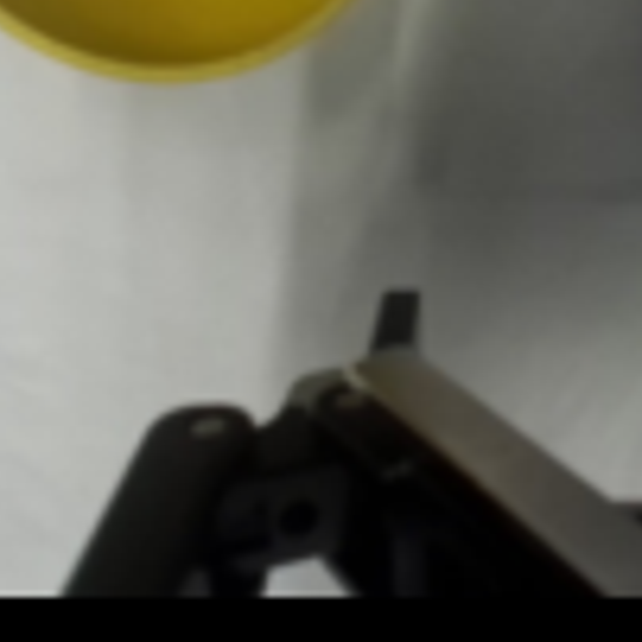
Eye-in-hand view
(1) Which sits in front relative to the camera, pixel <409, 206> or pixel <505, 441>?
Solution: pixel <505, 441>
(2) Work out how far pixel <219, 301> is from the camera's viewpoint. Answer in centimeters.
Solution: 22.4
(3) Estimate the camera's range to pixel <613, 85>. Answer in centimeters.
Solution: 17.8
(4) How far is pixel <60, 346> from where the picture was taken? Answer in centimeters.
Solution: 23.9
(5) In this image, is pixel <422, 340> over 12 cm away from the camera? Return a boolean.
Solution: True
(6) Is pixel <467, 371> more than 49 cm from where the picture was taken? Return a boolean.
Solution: False
